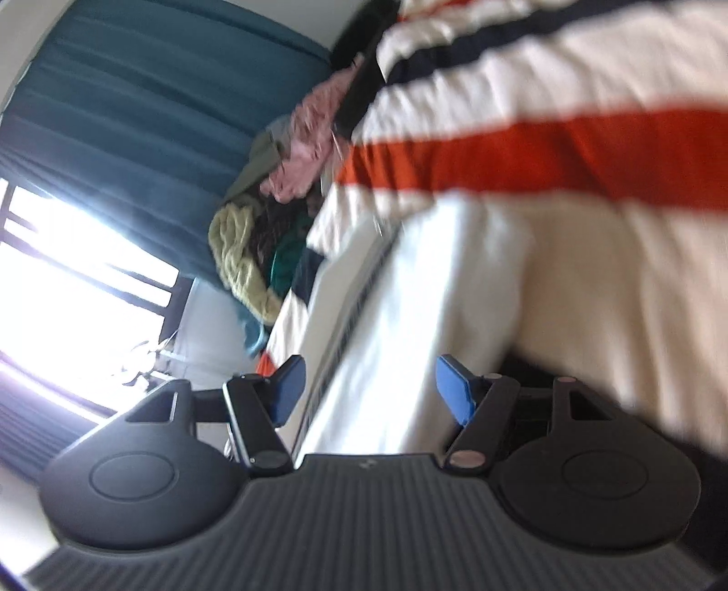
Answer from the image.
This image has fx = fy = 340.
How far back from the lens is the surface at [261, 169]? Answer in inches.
50.2 in.

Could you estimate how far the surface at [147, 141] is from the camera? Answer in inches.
49.9 in.

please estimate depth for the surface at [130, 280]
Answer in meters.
1.489 m.

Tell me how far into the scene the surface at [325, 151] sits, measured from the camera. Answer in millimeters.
1096 mm.

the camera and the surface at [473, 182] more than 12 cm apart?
Yes.

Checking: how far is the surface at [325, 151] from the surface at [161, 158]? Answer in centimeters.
87.8 cm.

